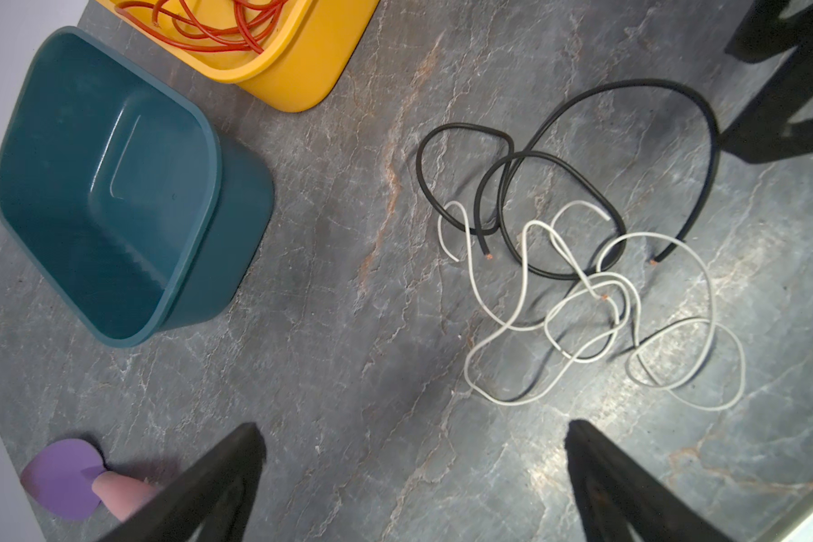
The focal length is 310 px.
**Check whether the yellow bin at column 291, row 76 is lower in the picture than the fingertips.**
No.

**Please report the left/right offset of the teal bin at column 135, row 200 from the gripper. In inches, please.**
10.4 in left.

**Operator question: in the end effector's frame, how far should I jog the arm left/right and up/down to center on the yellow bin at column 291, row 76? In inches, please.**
2.8 in left, then 4.0 in up.

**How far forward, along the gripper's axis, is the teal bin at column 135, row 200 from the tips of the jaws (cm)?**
23.8 cm.

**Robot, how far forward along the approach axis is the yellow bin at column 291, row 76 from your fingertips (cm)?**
16.9 cm.

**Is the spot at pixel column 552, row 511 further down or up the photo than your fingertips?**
Down.

